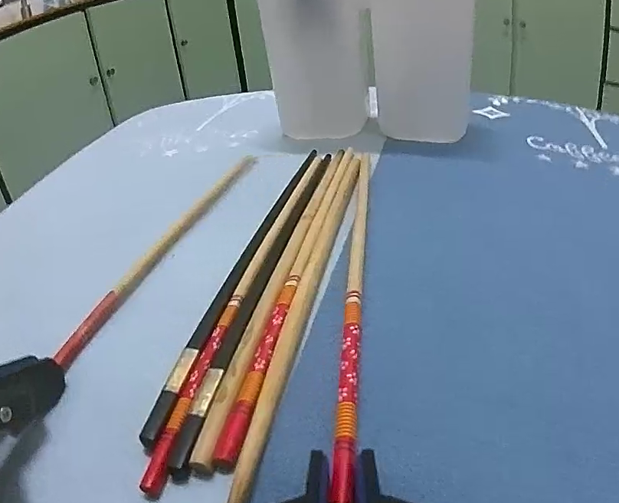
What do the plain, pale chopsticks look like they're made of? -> They look like they're made of wood.
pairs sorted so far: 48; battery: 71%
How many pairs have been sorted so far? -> So far, 48 pairs have been sorted.
I'd like the distance from the camera to the spot seen at (607,349). I need it in cm. Round it. -> I'd say 14 centimeters.
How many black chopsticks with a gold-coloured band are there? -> There are two black chopsticks with a gold-coloured band.
distance from camera to the spot seen at (423,60) in cm? Round it. -> That's 30 centimeters.
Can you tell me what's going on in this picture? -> A gripper is at a red-ended chopstick on a blue table, with more chopsticks lying nearby, white containers behind them and green cabinets in the background.
